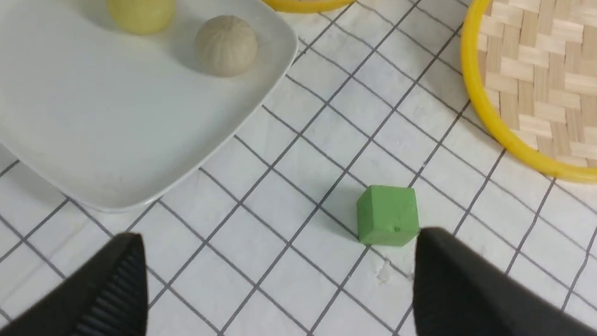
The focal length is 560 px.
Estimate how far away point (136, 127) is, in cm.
43.4
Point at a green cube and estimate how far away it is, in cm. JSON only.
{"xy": [388, 223], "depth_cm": 39.2}
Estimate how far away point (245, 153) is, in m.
0.441
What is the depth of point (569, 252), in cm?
44.6
